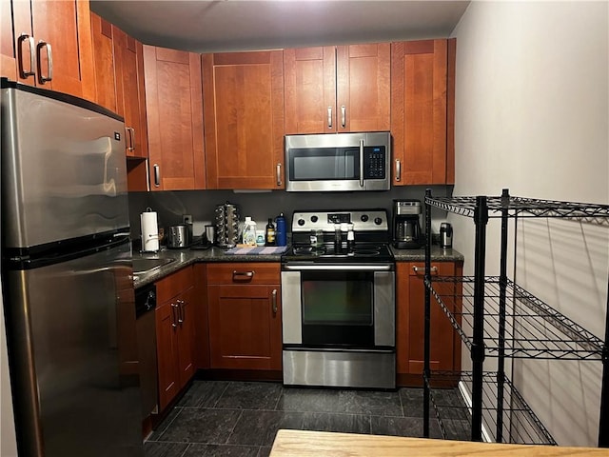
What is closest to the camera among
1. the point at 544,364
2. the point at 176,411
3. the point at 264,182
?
the point at 544,364

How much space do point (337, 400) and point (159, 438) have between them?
108 centimetres

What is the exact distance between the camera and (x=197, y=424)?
2.57m

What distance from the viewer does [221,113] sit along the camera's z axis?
3195 millimetres

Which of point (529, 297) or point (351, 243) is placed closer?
point (529, 297)

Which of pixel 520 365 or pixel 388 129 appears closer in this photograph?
pixel 520 365

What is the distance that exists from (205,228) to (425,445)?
112 inches

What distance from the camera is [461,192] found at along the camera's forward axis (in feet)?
9.44

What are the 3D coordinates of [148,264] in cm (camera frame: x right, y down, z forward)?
(-95, 22, 271)

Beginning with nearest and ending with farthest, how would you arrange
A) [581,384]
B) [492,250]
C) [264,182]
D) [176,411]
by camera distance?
[581,384]
[492,250]
[176,411]
[264,182]

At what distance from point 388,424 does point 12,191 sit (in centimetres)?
221

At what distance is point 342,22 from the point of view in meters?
2.96

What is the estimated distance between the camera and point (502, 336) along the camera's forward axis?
5.32 ft

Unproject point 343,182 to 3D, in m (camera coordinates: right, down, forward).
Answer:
(0.28, -0.32, 3.09)

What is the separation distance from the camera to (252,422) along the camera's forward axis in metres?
2.59

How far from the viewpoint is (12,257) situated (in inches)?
48.9

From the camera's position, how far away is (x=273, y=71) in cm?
313

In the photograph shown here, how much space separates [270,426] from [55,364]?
1484 millimetres

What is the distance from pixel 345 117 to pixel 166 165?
1295 mm

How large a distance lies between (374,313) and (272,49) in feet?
6.56

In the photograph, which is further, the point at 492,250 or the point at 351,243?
the point at 351,243

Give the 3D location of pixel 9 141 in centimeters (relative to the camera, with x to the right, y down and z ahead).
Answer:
(-81, -24, 121)

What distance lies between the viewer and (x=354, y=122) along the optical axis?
3.09 m
